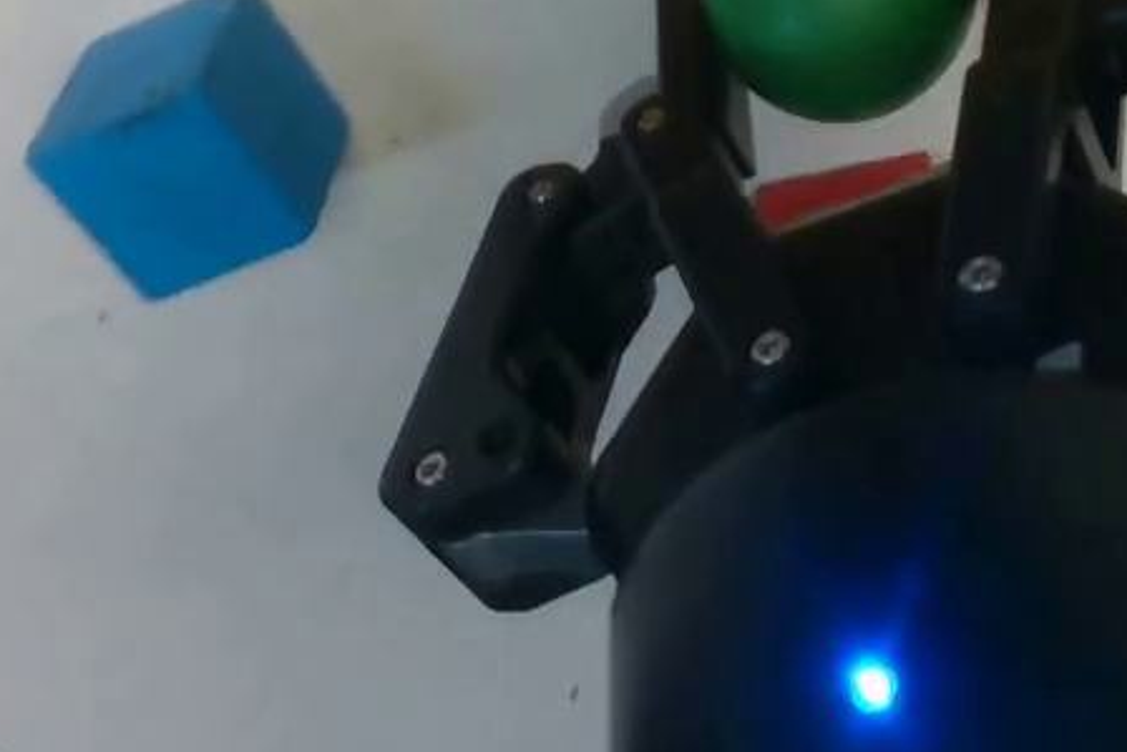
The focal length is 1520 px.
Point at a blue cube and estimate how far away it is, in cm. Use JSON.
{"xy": [192, 137], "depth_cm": 35.0}
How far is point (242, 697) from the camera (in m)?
0.567
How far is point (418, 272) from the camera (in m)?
0.440
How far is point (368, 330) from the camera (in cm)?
45.4
